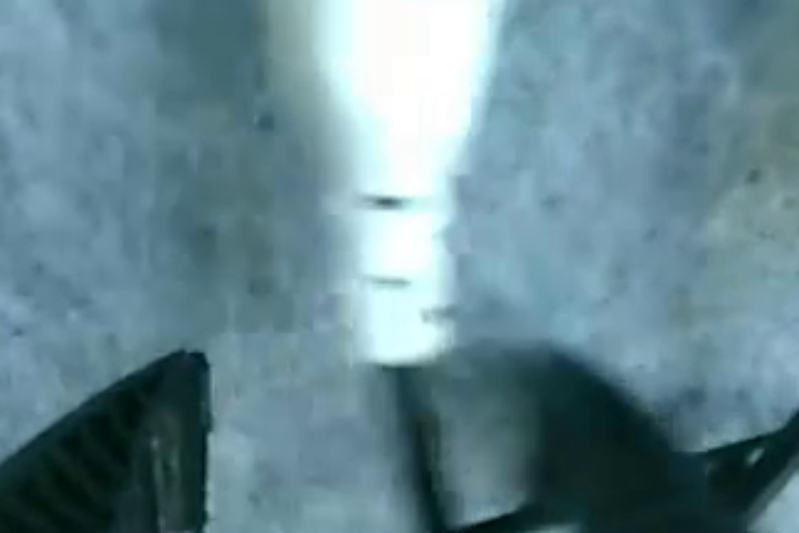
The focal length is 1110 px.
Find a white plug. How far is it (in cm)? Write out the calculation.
Position in the image: (381, 3)
Edges: (282, 87), (497, 24)
Span in pixels = √((497 − 282)² + (87 − 24)²) = 224 px
Physical span ≈ 2.3 cm
Depth = focal length × physical span ÷ span in pixels = 1110 × 2.3 ÷ 224 = 11.4 cm
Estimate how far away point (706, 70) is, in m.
0.114
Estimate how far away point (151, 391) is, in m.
0.116
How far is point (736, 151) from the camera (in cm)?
11.7
